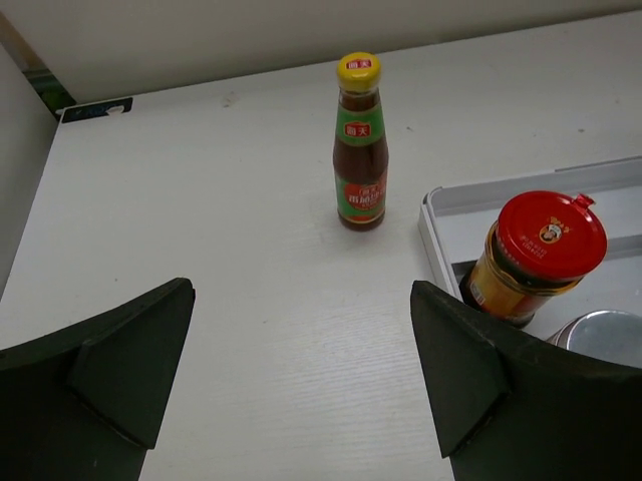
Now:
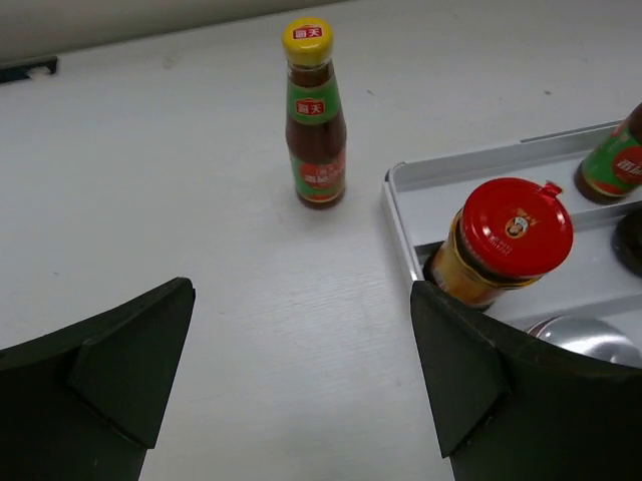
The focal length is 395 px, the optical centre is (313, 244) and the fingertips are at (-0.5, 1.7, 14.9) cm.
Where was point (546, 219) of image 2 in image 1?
[579, 227]
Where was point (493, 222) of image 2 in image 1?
[527, 229]
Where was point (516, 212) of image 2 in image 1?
[549, 221]
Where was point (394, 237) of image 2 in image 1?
[432, 256]
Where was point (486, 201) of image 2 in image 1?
[519, 211]
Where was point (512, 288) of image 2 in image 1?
[549, 293]
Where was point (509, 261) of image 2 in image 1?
[544, 263]
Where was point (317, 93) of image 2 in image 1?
[365, 117]
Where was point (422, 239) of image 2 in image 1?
[459, 258]
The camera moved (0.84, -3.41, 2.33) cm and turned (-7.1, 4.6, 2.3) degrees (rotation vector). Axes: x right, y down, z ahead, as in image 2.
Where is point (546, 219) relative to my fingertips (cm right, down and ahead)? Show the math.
Match in image 1: (579, 227)
Lens distortion: small
Corrected for the turn = (579, 227) rotated by (7.1, -4.6, -2.3) degrees = (537, 170)
Disparity in y = 170 - 219 = -49 px
Pixels from centre = 170 - 244 = -74 px
Depth = (focal length * move down - pixels from centre * move ahead) / disparity = (395 * (-3.41) - (-74) * 2.33) / (-49) = (-1346.95 - (-172.42)) / (-49) = -1174.53 / (-49) = 24.0 cm
Right of the camera ≈ 14.3 cm
Down from the camera ≈ -1.5 cm
From the fingertips = (right, down, depth) - fingertips = (14.3, -1.5, 24.0) - (-0.5, 1.7, 14.9) = (14.8, -3.2, 9.1) cm
Between the fingers? no
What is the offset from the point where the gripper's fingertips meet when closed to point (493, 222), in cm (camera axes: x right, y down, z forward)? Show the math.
Match in image 1: (527, 229)
Lens distortion: small
Corrected for the turn = (527, 229) rotated by (7.1, -4.6, -2.3) degrees = (488, 173)
Disparity in y = 173 - 222 = -49 px
Pixels from centre = 173 - 244 = -71 px
Depth = (focal length * move down - pixels from centre * move ahead) / disparity = (395 * (-3.41) - (-71) * 2.33) / (-49) = (-1346.95 - (-165.43)) / (-49) = -1181.52 / (-49) = 24.1 cm
Right of the camera = (x - centre x) * depth / focal length = (493 - 313) * 24.1 / 395 = 11.0 cm
Down from the camera = (y - centre y) * depth / focal length = (222 - 244) * 24.1 / 395 = -1.3 cm
From the fingertips = (right, down, depth) - fingertips = (11.0, -1.3, 24.1) - (-0.5, 1.7, 14.9) = (11.5, -3.0, 9.2) cm
Between the fingers? no
